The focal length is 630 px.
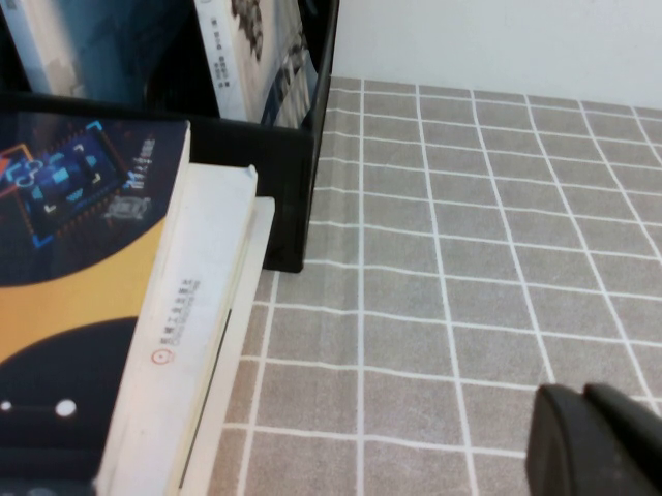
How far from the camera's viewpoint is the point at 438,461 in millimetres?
277

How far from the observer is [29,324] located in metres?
0.18

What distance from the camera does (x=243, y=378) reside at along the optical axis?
0.30m

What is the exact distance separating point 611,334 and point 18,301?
0.979 feet

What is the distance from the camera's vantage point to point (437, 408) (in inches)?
11.76

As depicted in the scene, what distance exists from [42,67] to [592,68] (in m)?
0.45

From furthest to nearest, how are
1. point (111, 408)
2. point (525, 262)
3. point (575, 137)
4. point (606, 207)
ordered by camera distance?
point (575, 137), point (606, 207), point (525, 262), point (111, 408)

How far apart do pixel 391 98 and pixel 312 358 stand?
306 mm

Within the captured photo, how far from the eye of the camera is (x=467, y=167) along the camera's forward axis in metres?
0.47

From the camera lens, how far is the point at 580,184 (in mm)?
469

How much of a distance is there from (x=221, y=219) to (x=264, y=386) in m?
0.09

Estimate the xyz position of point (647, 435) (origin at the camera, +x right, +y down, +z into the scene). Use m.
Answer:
(0.047, 0.026, 0.094)

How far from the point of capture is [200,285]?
0.23m

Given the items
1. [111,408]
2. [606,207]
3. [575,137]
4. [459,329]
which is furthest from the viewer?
[575,137]

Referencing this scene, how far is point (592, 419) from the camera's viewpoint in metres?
0.10

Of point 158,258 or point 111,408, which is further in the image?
point 158,258

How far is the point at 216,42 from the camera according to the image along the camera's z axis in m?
0.31

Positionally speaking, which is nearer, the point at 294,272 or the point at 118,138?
the point at 118,138

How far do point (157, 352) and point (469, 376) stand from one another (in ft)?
0.56

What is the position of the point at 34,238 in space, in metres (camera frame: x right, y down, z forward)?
(-0.099, -0.008, 0.213)

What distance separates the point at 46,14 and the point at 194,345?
8.66 inches

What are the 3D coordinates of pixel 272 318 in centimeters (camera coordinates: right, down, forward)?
(-3.0, 3.0, 33.1)
